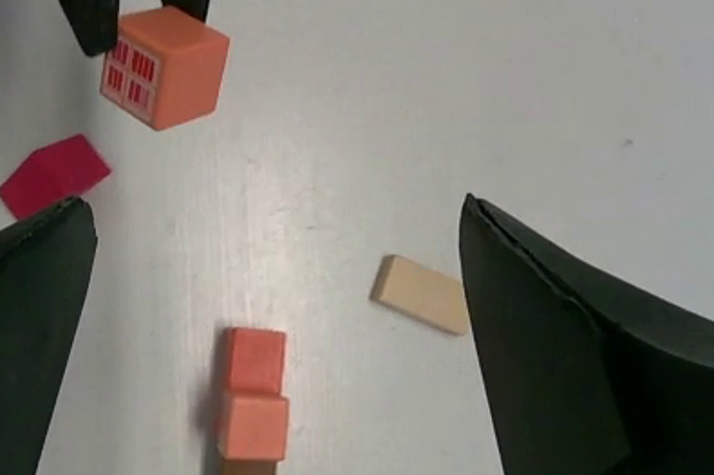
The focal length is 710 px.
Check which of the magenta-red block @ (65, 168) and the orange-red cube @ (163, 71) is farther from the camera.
The farther one is the magenta-red block.
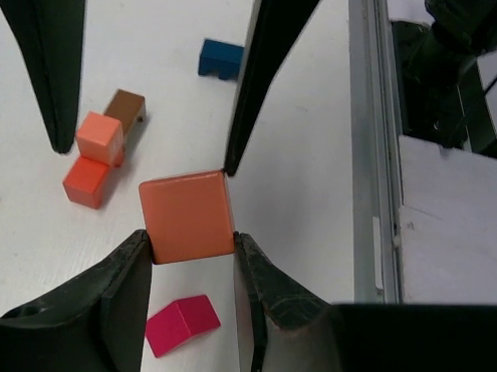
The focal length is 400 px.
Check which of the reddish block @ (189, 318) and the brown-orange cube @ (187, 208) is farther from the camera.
The farther one is the reddish block.
